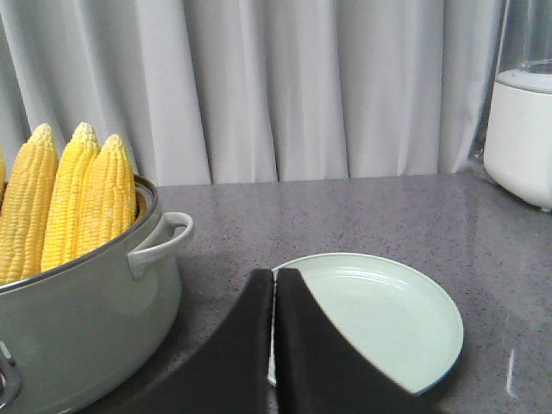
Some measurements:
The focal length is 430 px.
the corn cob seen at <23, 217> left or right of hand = Left.
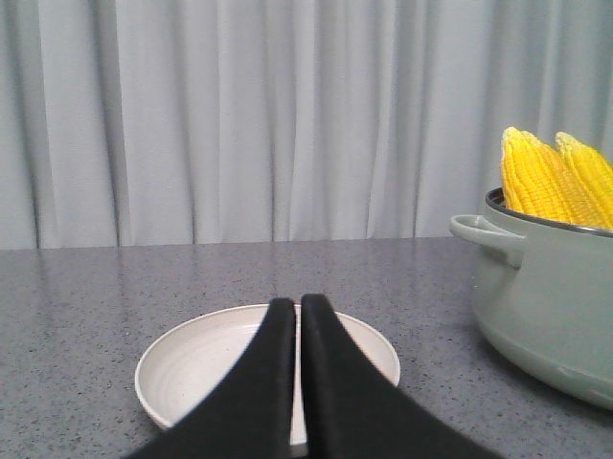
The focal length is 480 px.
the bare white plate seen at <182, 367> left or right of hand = Left.
